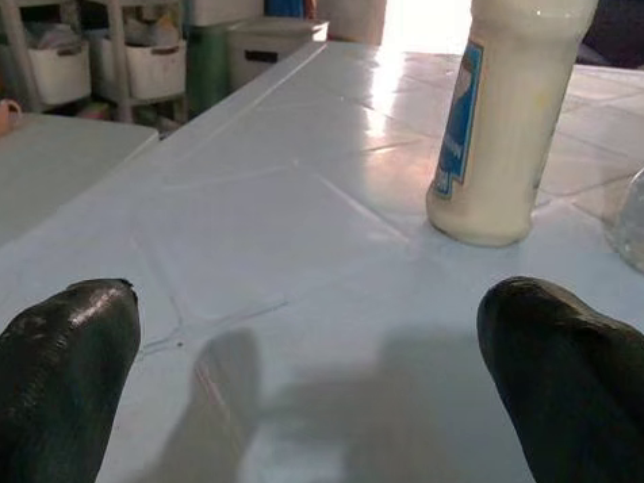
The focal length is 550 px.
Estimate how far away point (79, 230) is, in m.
0.26
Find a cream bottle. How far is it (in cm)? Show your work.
Position in the image: (510, 98)
Opposite edges: (456, 78), (561, 103)
Size in the image = √((561 − 456)² + (103 − 78)²) = 108 px
Actual size ≈ 4.4 cm
Depth = focal length × actual size / size in the image = 550 × 4.4 / 108 = 22.4 cm
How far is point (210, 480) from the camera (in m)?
0.15
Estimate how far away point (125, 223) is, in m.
0.27
